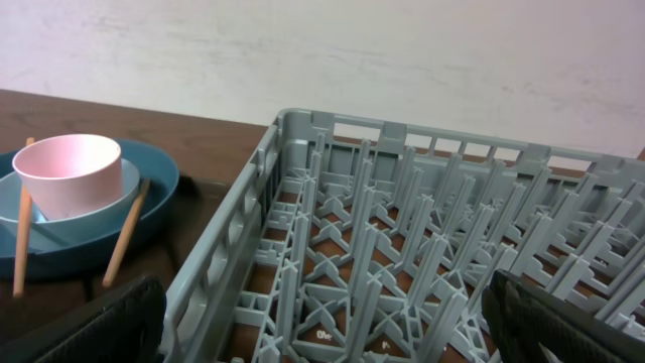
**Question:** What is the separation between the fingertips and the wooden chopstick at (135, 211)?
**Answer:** ~24.8 centimeters

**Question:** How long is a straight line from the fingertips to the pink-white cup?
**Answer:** ~31.0 centimeters

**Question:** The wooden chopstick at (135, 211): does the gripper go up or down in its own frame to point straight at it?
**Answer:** down

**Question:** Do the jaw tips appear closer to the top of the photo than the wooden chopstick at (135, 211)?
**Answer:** no

